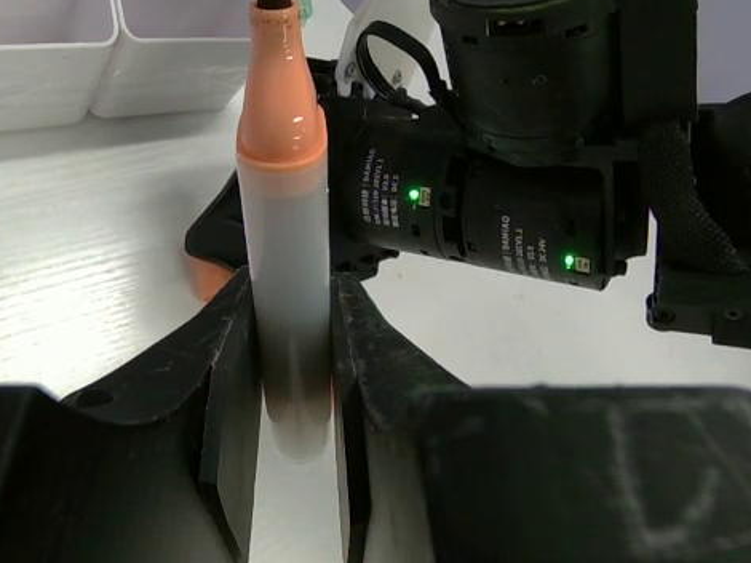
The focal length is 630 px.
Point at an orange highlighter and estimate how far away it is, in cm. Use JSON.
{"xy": [280, 133], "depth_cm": 9.1}
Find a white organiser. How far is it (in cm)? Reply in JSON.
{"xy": [21, 16], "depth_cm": 30.4}
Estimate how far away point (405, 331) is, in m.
0.385
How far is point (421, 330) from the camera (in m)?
0.392
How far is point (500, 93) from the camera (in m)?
0.181
